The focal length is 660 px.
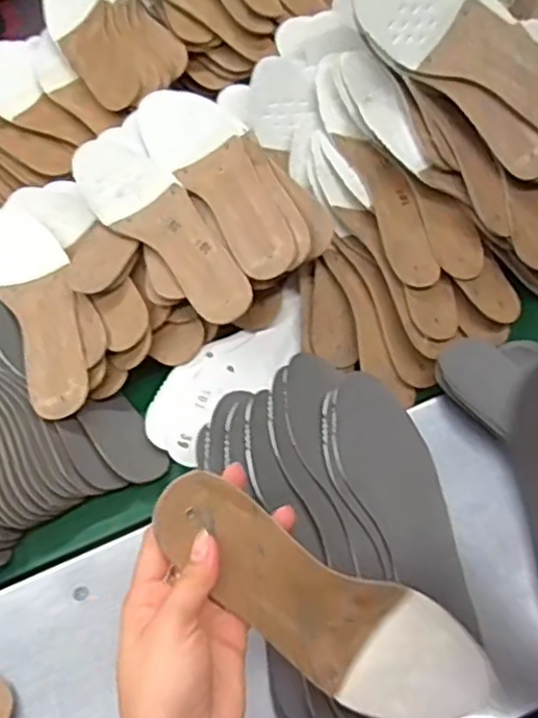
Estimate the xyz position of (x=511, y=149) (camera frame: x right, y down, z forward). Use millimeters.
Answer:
(234, -202, 643)

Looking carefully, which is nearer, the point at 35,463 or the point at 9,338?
the point at 35,463

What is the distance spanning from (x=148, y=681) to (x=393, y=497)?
26.4 cm

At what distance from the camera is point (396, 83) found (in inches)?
25.80

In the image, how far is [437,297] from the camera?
0.628 meters

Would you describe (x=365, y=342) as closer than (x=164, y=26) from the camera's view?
Yes

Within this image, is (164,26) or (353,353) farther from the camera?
(164,26)

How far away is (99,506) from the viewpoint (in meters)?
0.603

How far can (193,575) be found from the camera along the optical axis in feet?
1.144

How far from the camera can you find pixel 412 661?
0.415m

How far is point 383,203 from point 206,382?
23.9cm

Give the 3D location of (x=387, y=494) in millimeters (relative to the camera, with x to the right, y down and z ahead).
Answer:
(94, 108, 521)

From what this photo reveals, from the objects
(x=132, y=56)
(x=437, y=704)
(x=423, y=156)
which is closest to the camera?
(x=437, y=704)

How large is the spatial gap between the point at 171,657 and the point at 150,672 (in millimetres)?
12

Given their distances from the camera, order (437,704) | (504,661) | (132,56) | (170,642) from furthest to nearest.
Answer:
(132,56) → (504,661) → (437,704) → (170,642)

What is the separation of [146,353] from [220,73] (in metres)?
0.405

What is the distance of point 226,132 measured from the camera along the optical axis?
26.41 inches

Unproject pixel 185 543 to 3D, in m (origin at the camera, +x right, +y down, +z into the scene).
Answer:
(-0.047, 0.104, 0.371)

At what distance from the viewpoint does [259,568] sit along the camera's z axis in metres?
0.385

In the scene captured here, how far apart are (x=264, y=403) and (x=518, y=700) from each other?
30.8cm

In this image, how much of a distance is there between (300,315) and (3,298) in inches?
11.59

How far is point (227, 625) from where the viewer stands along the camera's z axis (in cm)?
36.6

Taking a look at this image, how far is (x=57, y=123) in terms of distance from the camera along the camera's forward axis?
82.5cm
